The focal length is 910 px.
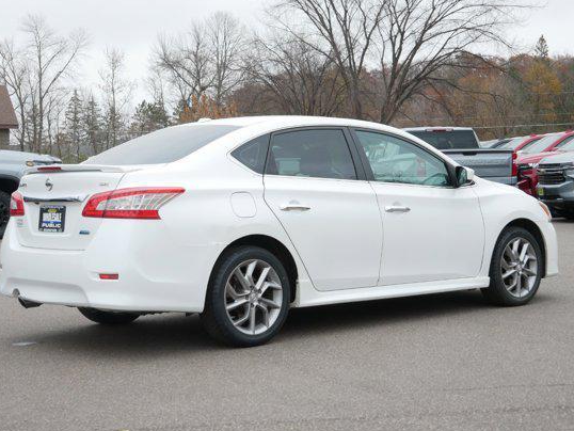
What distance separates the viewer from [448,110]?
42396 millimetres

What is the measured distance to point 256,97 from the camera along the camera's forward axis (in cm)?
4858

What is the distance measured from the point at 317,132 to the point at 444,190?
1.33m

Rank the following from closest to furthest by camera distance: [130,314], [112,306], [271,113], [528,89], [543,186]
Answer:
[112,306], [130,314], [543,186], [528,89], [271,113]

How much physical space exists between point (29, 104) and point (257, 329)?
193 feet

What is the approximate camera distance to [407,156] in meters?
7.53

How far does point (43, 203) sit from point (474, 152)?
1225 centimetres

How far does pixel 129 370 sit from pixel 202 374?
0.49m

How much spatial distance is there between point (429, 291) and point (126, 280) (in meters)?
2.72

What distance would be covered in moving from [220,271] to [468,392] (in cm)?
186

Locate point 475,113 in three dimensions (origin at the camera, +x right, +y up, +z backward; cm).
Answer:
(1082, 585, -5228)

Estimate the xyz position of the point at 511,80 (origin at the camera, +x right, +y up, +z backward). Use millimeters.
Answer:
(10219, 6141, -41404)

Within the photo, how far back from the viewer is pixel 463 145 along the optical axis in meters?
18.9

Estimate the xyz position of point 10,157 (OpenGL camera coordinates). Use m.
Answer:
(-4.89, 1.03, -16.03)

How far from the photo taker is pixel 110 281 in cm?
568

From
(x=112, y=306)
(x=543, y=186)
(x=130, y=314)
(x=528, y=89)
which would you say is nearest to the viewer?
(x=112, y=306)

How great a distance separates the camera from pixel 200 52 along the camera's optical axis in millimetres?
73398

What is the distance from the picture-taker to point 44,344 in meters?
6.53

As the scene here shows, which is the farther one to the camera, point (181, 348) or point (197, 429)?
point (181, 348)

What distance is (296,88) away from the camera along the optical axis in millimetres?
48713

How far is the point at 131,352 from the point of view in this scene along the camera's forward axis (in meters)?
6.22

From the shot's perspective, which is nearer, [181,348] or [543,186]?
[181,348]

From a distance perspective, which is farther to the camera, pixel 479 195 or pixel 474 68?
pixel 474 68
